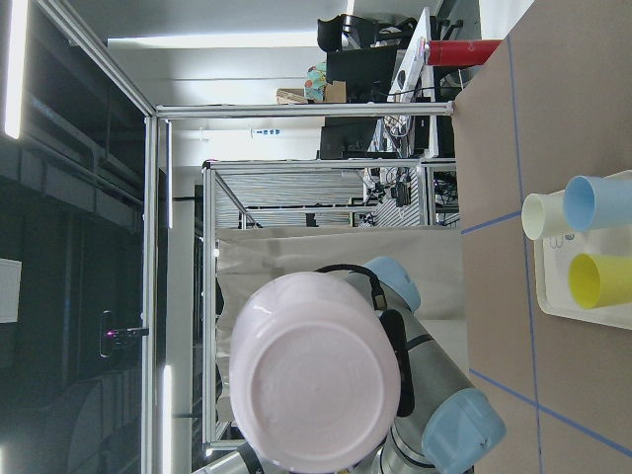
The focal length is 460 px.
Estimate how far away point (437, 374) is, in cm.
39.7
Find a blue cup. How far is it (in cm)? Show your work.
Location: (597, 202)
Endpoints: (597, 177), (597, 228)
Apparent span = 228 − 177 = 51 px
Real span ≈ 6.7 cm
Distance = focal length × real span / apparent span = 460 × 6.7 / 51 = 60.4 cm
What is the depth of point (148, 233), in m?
1.294
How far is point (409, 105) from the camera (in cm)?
136.6
